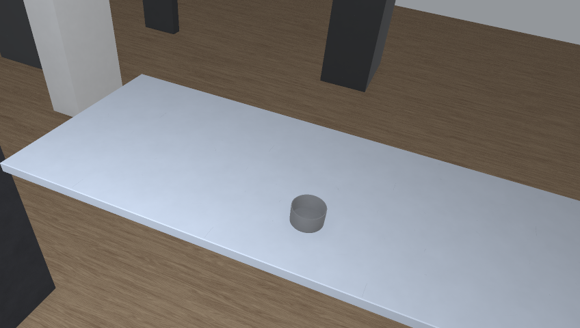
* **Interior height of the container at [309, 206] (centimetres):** 4.1
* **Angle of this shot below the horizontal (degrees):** 38
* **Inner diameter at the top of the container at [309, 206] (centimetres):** 8.2
